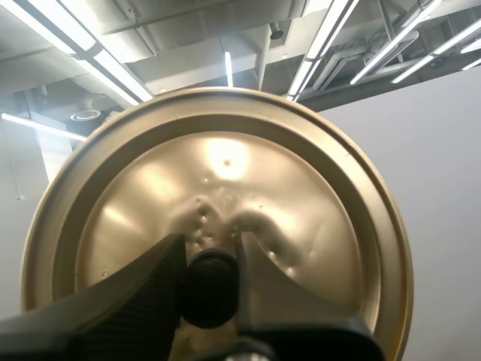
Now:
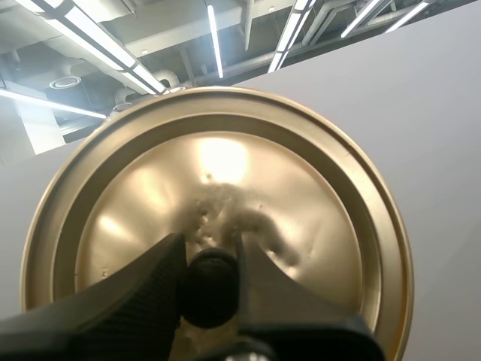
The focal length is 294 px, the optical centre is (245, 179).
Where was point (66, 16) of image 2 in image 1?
[94, 57]
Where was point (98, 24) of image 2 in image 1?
[123, 64]
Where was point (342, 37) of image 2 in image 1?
[351, 84]
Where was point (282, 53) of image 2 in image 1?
[293, 96]
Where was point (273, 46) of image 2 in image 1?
[285, 89]
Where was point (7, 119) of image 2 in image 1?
[27, 147]
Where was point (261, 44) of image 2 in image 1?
[273, 88]
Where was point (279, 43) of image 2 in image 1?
[290, 87]
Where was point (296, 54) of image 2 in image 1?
[306, 98]
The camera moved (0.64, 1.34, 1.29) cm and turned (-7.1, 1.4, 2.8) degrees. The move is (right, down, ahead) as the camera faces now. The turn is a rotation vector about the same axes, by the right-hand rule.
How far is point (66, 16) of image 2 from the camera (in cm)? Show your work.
In image 1: (94, 57)
Lens distortion: small
Corrected for the turn = (94, 57) rotated by (7.1, -1.4, -2.8) degrees = (68, 18)
Parallax in x = 68 − 66 = 2 px, too small to triangulate
Depth ≈ 193.1 cm
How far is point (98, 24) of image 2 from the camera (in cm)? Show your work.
In image 1: (123, 64)
Lens distortion: small
Corrected for the turn = (123, 64) rotated by (7.1, -1.4, -2.8) degrees = (100, 25)
Parallax in x = 100 − 98 = 2 px, too small to triangulate
Depth ≈ 231.0 cm
